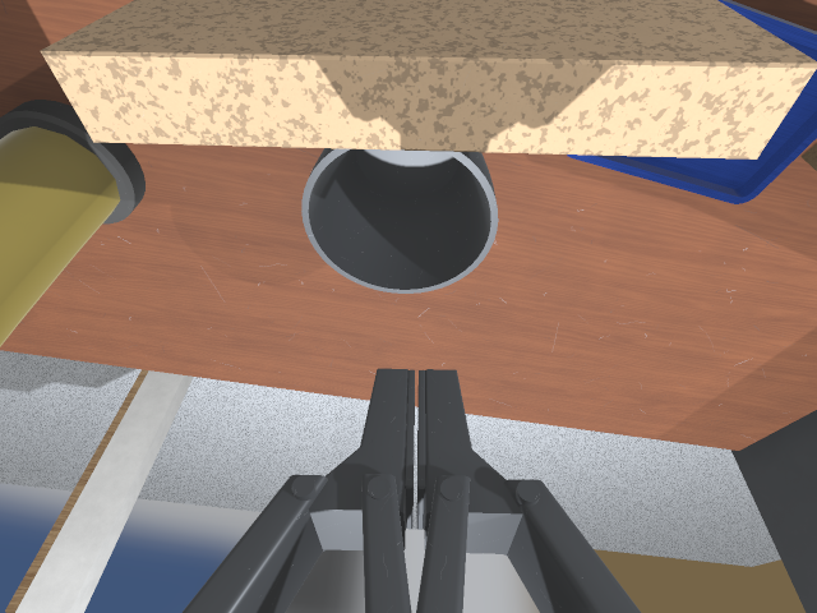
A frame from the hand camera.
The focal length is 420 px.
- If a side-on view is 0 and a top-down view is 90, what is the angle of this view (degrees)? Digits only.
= 42
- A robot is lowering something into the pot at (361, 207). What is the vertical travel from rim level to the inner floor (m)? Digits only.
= 0.08
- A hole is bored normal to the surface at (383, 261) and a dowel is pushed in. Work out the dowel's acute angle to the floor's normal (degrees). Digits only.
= 84
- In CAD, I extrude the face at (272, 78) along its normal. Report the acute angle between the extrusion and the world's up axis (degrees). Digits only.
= 0
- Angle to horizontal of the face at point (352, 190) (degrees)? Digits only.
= 75
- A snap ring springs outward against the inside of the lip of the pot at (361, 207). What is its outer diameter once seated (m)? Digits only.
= 0.10
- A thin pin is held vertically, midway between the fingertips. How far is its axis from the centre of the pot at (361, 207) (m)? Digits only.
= 0.05
